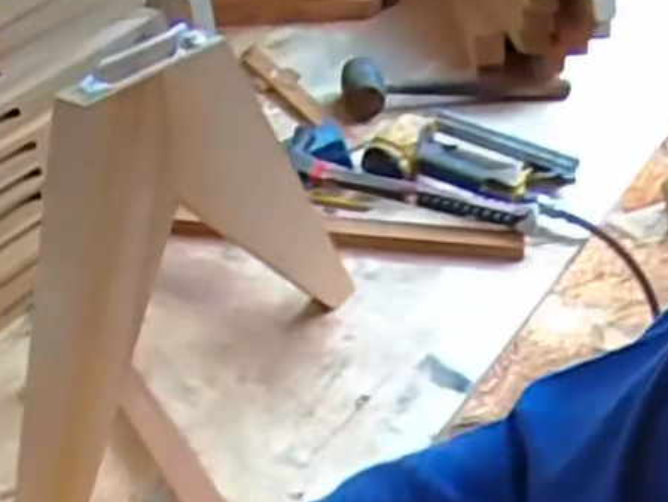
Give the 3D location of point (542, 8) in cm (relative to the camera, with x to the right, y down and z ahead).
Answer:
(28.5, -33.3, 123.7)

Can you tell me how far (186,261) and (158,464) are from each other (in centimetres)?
29.8

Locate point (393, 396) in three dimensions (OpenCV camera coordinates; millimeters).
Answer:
(57, 142, 880)

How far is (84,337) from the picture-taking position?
0.707 meters

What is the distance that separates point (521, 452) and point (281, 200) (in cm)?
39.7

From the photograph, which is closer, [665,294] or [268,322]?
[268,322]

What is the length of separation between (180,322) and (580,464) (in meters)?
0.613

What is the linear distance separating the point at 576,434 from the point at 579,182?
0.760m

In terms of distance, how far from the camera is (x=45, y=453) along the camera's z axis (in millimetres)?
712

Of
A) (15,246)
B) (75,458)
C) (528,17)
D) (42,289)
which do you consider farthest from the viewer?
(528,17)

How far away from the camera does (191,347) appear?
0.921 metres

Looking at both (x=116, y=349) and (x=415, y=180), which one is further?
(x=415, y=180)

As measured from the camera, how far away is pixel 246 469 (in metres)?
0.812

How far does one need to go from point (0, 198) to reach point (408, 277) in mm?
444

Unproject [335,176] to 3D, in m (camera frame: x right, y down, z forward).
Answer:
(0.001, -0.090, 1.072)

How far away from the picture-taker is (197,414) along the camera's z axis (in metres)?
0.858

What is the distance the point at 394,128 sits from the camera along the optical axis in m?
1.151

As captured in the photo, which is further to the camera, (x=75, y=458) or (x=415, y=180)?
(x=415, y=180)

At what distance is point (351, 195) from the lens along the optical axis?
107.2 centimetres

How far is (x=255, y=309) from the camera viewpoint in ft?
3.205

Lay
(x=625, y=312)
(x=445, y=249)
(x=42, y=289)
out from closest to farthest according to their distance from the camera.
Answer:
(x=42, y=289)
(x=445, y=249)
(x=625, y=312)

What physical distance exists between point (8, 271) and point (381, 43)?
0.904 meters

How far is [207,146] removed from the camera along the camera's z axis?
2.247ft
